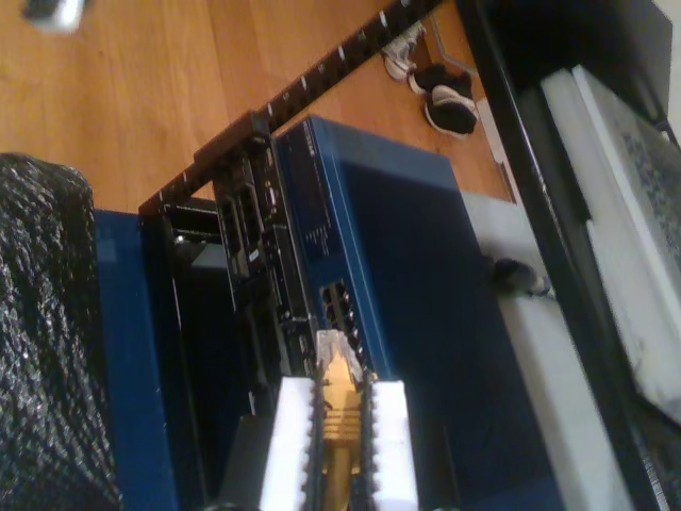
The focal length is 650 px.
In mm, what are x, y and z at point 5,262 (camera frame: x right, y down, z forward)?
(-278, 7, 529)

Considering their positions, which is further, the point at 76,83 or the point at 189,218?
the point at 76,83

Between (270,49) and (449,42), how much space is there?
1098 millimetres

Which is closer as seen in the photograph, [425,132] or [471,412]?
[471,412]

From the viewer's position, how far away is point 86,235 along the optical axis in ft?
1.952

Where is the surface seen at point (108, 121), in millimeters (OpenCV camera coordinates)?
(-675, -369, 1832)

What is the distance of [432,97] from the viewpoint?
321.6cm

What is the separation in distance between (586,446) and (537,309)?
0.548 feet

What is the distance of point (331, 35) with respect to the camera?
2.917 metres

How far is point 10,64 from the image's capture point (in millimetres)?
1680

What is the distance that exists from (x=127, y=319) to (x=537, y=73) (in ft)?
1.449

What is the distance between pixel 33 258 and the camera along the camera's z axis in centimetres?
54.7

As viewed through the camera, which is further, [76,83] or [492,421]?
[76,83]

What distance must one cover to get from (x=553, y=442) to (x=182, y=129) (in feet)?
5.357

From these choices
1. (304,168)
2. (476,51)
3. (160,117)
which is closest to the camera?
(476,51)

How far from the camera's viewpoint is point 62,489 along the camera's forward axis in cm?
50.5

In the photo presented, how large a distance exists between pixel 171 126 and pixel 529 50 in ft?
5.578

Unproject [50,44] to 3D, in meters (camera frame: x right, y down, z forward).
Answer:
(-0.817, -0.574, 1.792)

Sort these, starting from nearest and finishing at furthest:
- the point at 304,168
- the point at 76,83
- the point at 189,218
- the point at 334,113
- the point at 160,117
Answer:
the point at 304,168
the point at 189,218
the point at 76,83
the point at 160,117
the point at 334,113

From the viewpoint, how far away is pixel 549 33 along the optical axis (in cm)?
48.9

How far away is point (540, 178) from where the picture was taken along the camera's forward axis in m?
0.406

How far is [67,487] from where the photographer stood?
0.509 metres

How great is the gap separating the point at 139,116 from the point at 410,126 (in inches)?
58.36
